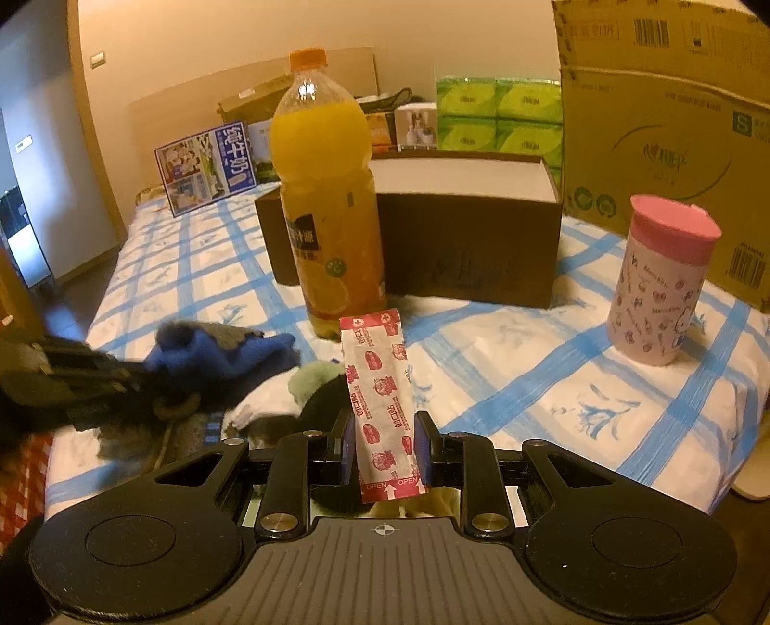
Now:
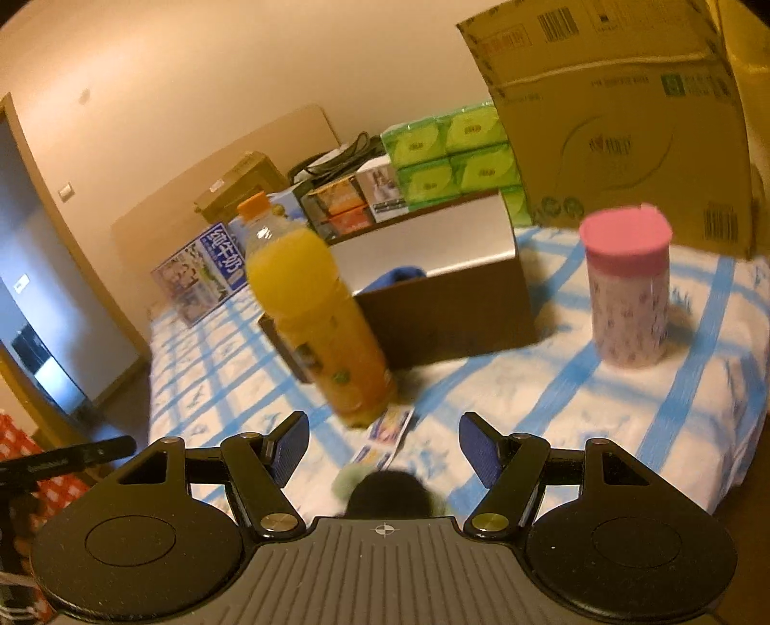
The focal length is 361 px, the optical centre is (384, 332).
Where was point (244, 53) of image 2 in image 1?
out of view
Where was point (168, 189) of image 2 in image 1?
[198, 83]
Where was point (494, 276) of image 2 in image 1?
[531, 216]
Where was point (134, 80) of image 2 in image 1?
out of view
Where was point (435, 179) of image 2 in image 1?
[476, 136]
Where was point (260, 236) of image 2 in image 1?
[303, 93]
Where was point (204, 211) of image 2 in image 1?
[225, 114]
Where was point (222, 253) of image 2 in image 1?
[232, 151]
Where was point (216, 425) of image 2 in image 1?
[172, 306]
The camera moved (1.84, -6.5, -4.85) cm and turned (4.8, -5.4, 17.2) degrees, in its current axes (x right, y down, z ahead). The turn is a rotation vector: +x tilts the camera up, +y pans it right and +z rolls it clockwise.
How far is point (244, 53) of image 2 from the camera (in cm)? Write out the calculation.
Same point in image 1: out of view, so can't triangulate
Depth ≈ 143.3 cm
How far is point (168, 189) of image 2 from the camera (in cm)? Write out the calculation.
Same point in image 1: (198, 83)
Lens distortion: too large to triangulate
Depth ≈ 145.8 cm
